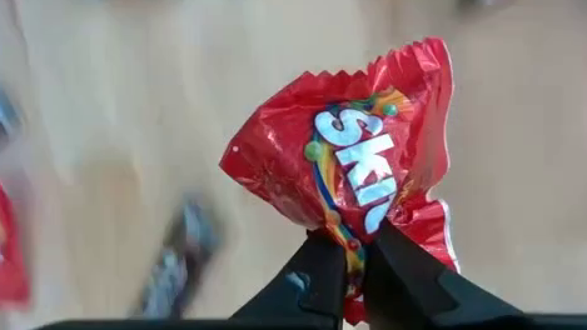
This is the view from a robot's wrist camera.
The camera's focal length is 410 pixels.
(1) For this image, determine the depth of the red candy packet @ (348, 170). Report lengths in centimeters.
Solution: 9.0
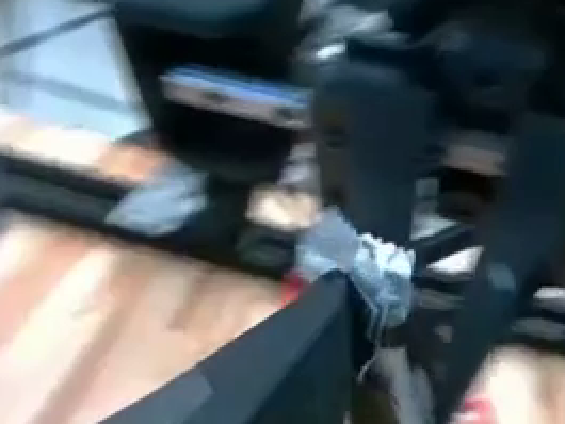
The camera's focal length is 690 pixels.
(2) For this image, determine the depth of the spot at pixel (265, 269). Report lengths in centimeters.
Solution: 63.3
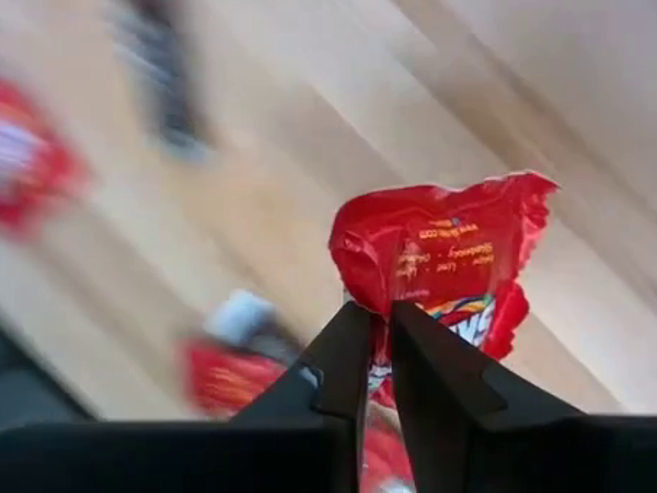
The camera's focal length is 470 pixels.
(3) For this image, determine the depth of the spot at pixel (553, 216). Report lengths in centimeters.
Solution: 17.0
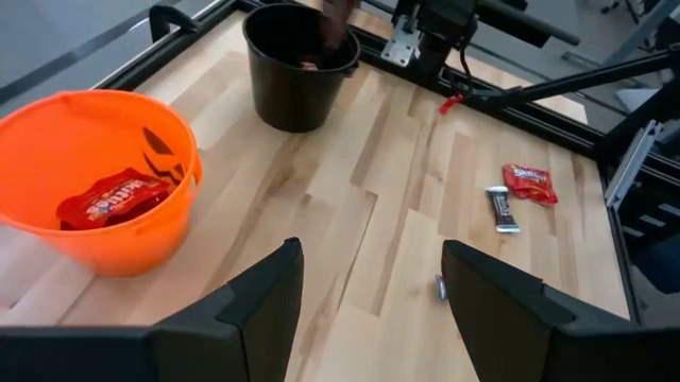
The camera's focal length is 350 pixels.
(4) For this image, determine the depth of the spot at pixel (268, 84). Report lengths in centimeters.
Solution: 42.2
